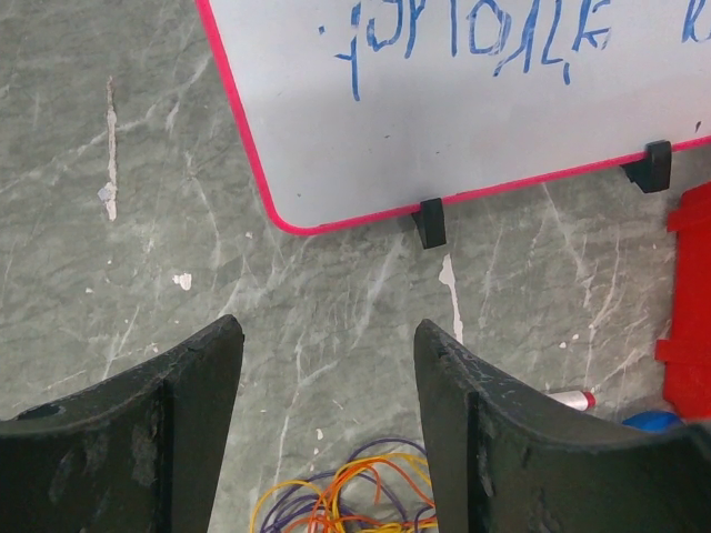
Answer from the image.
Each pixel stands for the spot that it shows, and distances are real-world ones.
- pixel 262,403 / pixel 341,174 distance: 16 centimetres
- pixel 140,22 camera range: 34 centimetres
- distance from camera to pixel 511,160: 29 centimetres
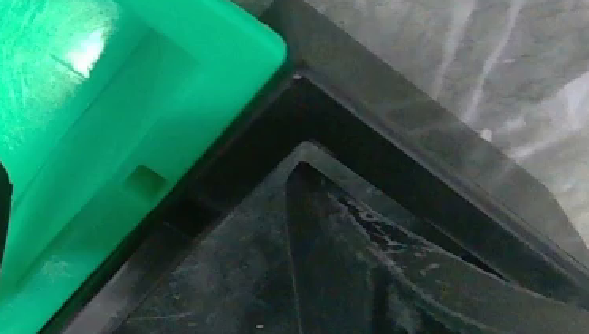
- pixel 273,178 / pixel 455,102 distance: 10 centimetres
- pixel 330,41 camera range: 16 centimetres
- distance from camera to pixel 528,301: 8 centimetres
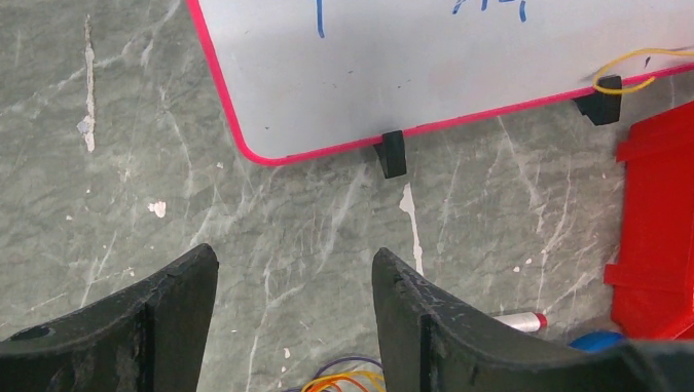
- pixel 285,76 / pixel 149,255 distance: 16 centimetres
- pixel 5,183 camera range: 30 centimetres
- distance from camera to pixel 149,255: 30 centimetres
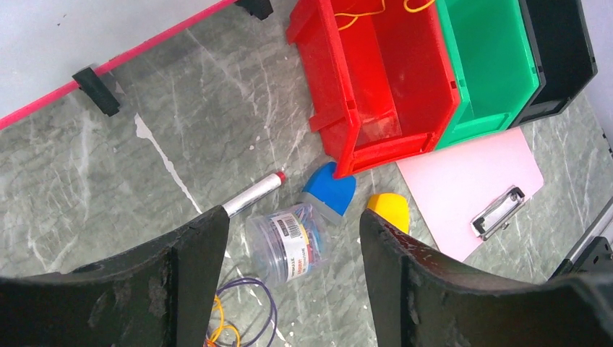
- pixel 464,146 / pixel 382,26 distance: 18 centimetres
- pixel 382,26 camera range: 34 centimetres
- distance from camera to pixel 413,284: 8 centimetres
